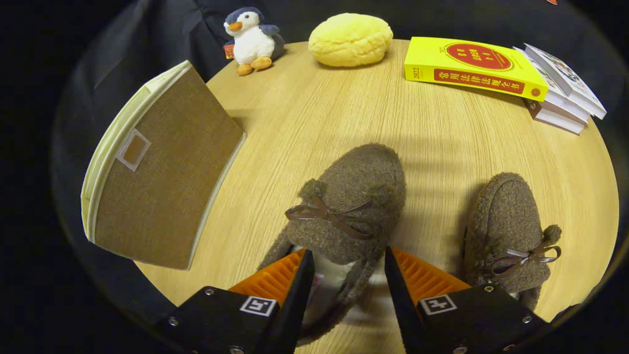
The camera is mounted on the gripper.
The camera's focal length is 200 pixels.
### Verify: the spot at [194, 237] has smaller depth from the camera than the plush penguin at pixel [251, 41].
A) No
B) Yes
B) Yes

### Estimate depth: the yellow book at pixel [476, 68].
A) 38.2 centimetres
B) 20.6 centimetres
B) 20.6 centimetres

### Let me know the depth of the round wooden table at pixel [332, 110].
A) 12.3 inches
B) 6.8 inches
A) 12.3 inches

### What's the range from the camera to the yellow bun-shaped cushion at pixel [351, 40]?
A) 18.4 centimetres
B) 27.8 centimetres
B) 27.8 centimetres

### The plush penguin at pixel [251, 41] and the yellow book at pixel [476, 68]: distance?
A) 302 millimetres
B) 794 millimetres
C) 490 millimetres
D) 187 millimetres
C) 490 millimetres

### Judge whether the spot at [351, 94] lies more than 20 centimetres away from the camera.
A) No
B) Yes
B) Yes

